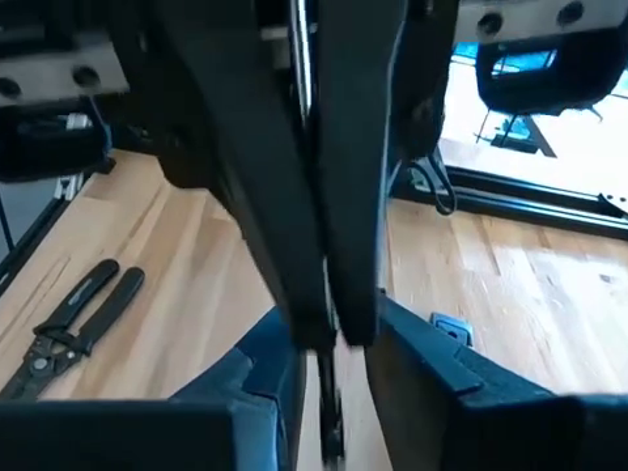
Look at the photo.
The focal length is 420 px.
Q1. What's the straight-line gap from fingertip to the black-handled pliers at x=46, y=361?
A1. The gap from the gripper tips to the black-handled pliers at x=46, y=361 is around 31.1 centimeters.

